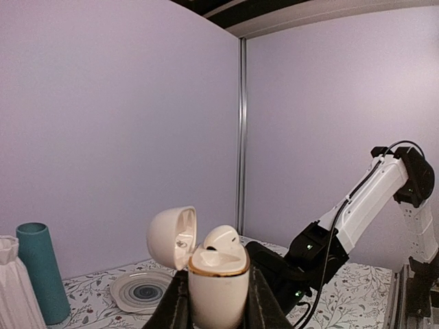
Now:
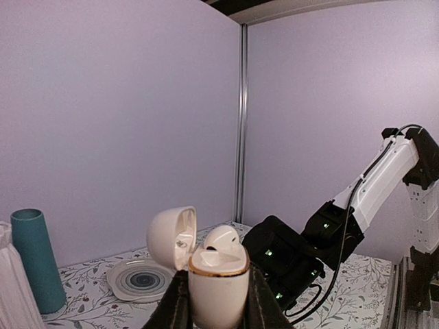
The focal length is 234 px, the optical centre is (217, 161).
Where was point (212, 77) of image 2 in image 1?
[212, 91]
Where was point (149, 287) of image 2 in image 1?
[152, 299]
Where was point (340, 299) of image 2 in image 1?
[340, 309]
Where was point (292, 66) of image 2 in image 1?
[290, 78]
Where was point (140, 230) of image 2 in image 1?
[142, 243]
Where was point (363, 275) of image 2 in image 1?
[364, 284]
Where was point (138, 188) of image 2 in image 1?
[140, 202]
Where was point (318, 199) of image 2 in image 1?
[318, 210]
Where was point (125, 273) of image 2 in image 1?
[128, 285]
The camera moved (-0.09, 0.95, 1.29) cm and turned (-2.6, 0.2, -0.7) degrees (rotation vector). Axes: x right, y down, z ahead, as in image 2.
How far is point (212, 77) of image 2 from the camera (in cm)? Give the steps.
In image 1: (212, 91)
Lens distortion: small
Without the rotation = (212, 91) rotated by (2.6, -0.2, 0.7) degrees = (212, 79)
Shift in y = 79 - 77 = 2 px, too small to triangulate
Estimated depth ≈ 89.7 cm
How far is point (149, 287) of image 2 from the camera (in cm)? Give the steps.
In image 1: (152, 299)
Lens distortion: too large to triangulate
Estimated depth ≈ 48.9 cm
